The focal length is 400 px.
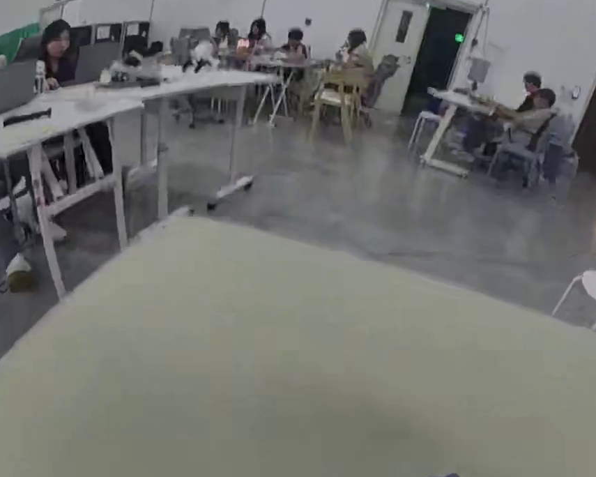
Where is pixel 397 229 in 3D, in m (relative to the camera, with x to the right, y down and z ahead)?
(0.611, -0.067, 2.445)

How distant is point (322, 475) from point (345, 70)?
442.9 cm

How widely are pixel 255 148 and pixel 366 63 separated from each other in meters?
1.979

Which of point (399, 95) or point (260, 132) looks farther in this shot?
point (399, 95)

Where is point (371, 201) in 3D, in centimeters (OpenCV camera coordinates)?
(51.0, -27.0, 282.2)

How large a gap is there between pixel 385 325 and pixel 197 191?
7.012 ft

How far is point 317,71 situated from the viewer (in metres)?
4.803

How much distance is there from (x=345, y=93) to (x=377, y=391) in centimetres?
410.5

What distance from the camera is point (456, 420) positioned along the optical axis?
56.6cm

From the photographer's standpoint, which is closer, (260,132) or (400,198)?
(400,198)

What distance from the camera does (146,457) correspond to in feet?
1.630

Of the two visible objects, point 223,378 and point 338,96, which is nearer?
point 223,378

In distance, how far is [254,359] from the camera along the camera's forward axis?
684 mm

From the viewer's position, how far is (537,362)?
2.303 ft

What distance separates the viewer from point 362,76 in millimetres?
4279

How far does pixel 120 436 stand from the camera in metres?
0.527

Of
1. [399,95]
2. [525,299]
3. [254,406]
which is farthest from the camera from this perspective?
[399,95]

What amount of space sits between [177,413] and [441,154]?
4.200 meters

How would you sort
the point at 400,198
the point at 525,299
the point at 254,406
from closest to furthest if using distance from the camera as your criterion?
the point at 254,406, the point at 525,299, the point at 400,198

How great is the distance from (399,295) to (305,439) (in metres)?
0.459

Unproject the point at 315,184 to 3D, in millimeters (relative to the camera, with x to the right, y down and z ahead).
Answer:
(116, -399, 2986)

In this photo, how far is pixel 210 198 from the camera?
259.1 centimetres

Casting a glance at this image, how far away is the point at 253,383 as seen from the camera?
634mm
